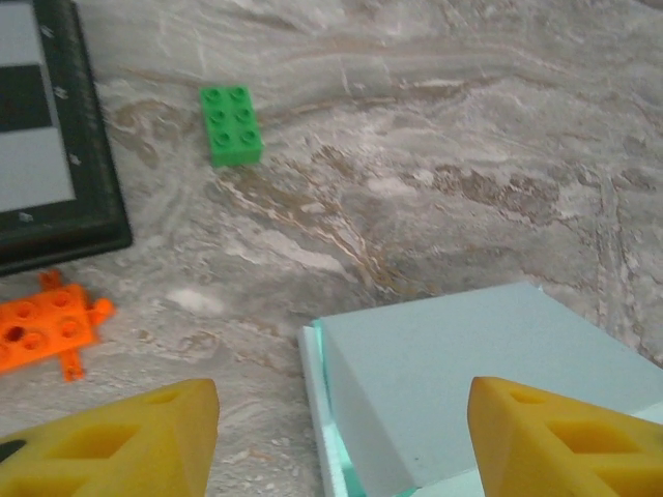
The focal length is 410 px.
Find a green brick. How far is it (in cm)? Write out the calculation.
Pixel: (231, 121)
Edge pixels: (224, 87), (239, 163)
Apparent span = √((239 − 224)² + (163 − 87)²) = 77 px
Real span ≈ 5.0 cm
Depth = focal length × real span ÷ apparent span = 410 × 5.0 ÷ 77 = 26.6 cm
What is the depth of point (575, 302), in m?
0.319
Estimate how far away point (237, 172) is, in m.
0.272
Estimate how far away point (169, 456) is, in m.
0.069
